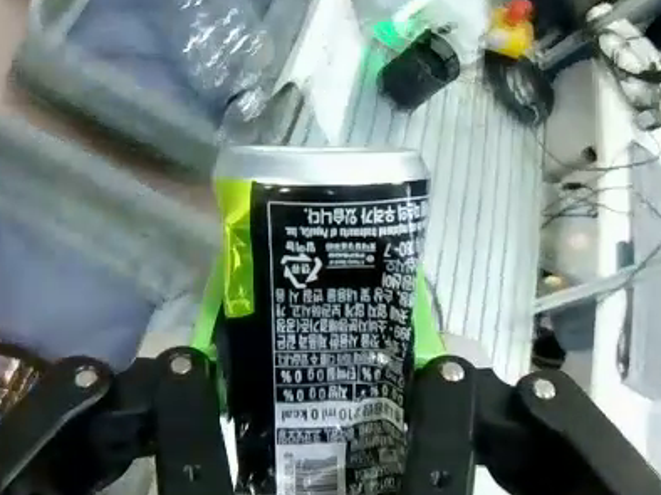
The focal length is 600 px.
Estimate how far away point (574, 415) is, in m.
0.094
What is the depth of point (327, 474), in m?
0.125
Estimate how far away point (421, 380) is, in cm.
10.9
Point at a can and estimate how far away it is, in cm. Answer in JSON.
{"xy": [324, 225], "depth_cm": 11.9}
